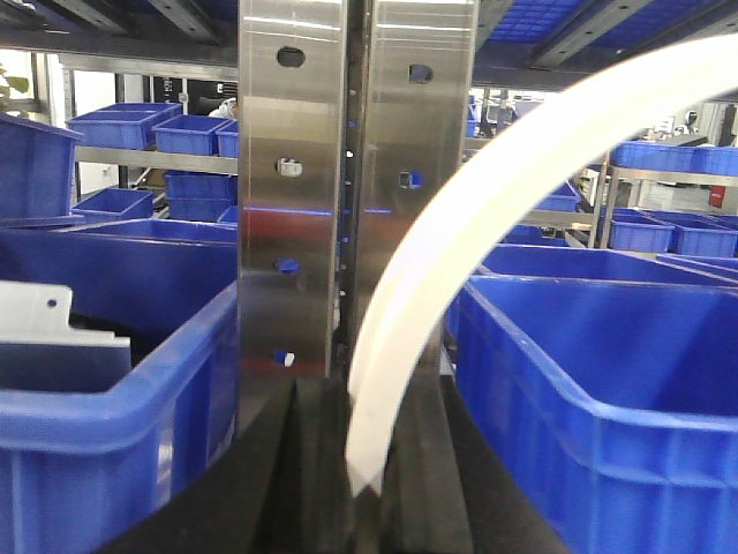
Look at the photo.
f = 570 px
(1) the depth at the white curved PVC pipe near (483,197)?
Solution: 8.7 centimeters
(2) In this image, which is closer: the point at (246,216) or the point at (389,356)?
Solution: the point at (389,356)
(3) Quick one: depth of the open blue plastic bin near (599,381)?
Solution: 67.1 centimeters
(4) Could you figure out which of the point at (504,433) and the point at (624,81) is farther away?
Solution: the point at (504,433)
